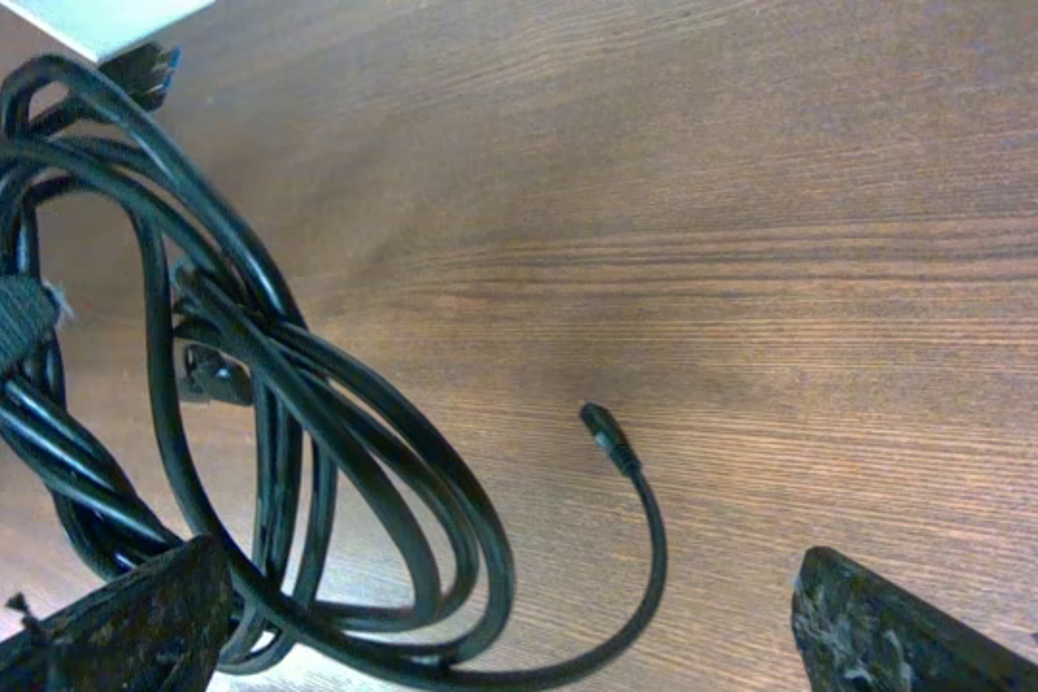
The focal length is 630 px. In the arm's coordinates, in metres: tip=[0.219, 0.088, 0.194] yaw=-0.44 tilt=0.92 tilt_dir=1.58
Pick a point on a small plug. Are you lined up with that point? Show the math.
Small plug: pixel (606, 431)
Spot straight below the gripper: (764, 585)
Offset right in the picture ≈ -0.066 m
Offset up in the picture ≈ 0.073 m
Picture right, in the arm's axes = (cos(yaw), sin(yaw)) = (cos(-0.44), sin(-0.44)) = (0.905, -0.426)
Picture up, in the arm's axes = (-sin(yaw), cos(yaw)) = (0.426, 0.905)
Move = offset right × picture right + offset up × picture up = -0.066 × (0.905, -0.426) + 0.073 × (0.426, 0.905) = (-0.029, 0.094) m
Goal = tip + move = (0.219, 0.088) + (-0.029, 0.094) = (0.190, 0.182) m
Distance to move = √((-0.029)² + 0.094²) = 0.098 m
Lined up (within 0.02 m)? 0.098 ≥ 0.02, so no
